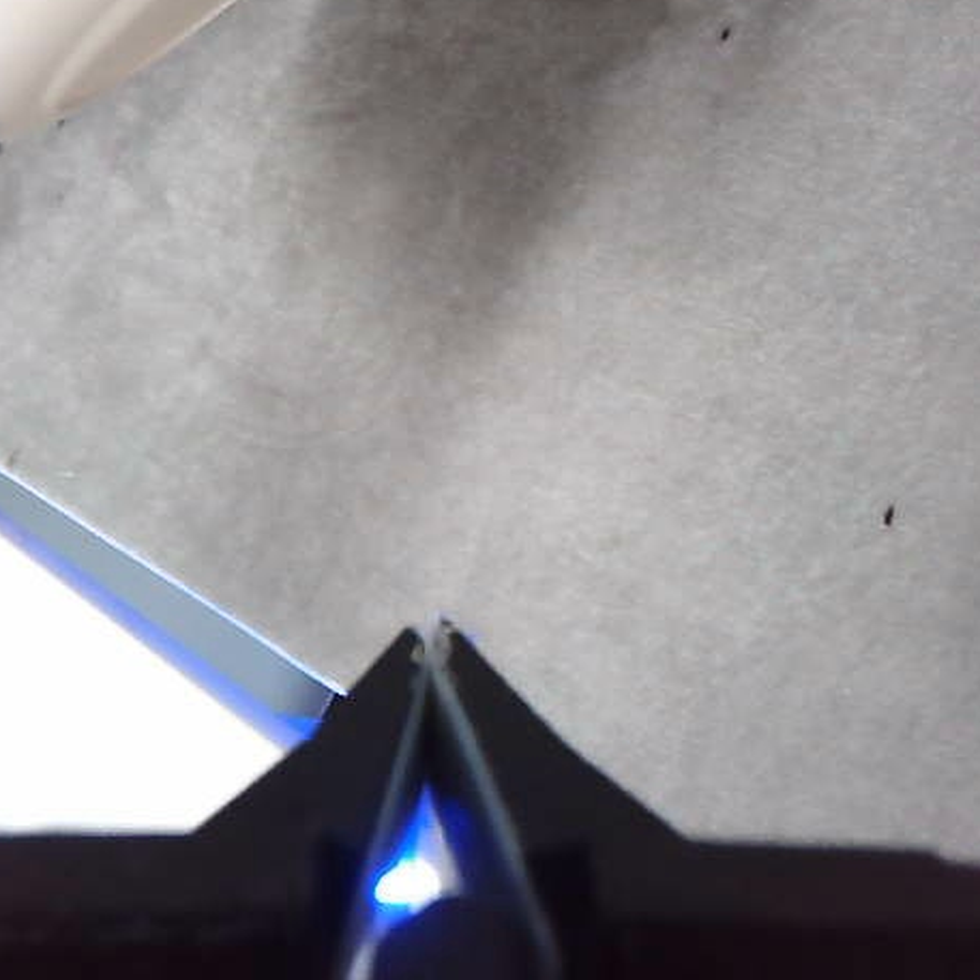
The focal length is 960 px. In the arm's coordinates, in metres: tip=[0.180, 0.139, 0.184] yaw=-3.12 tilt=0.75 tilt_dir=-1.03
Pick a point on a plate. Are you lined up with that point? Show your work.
Plate: at (39, 16)
Where the gripper would land, going straight down: (685, 692)
Offset right in the image: about -0.085 m
Offset up in the image: about 0.126 m
Image right, in the arm's axes = (cos(yaw), sin(yaw)) = (cos(-3.12), sin(-3.12)) = (-1.000, -0.022)
Image up, in the arm's axes = (-sin(yaw), cos(yaw)) = (0.022, -1.000)
Move = offset right * image right + offset up * image up = -0.085 * (-1.000, -0.022) + 0.126 * (0.022, -1.000) = (0.088, -0.124) m
New position = tip + move = (0.180, 0.139) + (0.088, -0.124) = (0.268, 0.015) m
Length of the move = sqrt(0.088^2 + (-0.124)^2) = 0.152 m
Lined up (within 0.02 m)? 0.152 >= 0.02, so no
